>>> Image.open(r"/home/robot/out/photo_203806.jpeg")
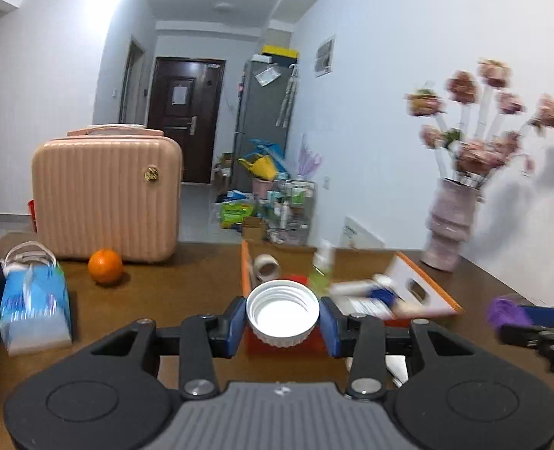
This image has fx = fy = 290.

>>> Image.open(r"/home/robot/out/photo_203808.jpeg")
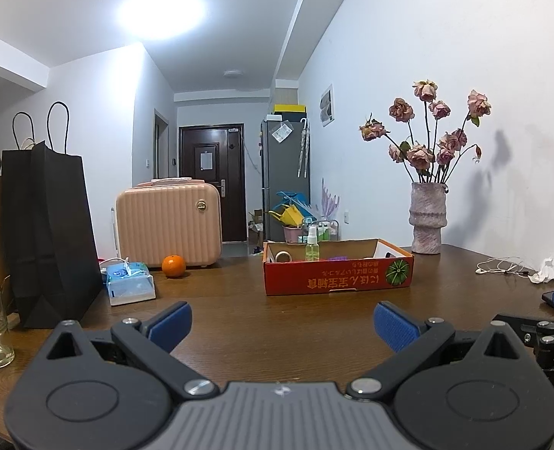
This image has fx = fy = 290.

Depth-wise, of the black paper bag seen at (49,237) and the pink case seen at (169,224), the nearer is the black paper bag.
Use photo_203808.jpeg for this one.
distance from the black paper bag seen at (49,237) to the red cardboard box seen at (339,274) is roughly 553 millimetres
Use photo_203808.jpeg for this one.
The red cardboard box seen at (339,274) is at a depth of 571 millimetres.
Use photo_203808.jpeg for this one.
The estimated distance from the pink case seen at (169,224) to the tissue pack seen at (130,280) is 258 millimetres.
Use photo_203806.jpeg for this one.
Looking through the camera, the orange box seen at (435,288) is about 434 millimetres away.
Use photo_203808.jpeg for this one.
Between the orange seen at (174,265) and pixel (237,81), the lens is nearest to the orange seen at (174,265).
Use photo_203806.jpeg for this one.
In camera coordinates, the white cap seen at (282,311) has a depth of 134 millimetres.
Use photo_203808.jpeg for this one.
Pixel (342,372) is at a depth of 310 millimetres.
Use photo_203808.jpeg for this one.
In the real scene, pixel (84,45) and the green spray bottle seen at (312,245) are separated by 3429 millimetres, point to point.
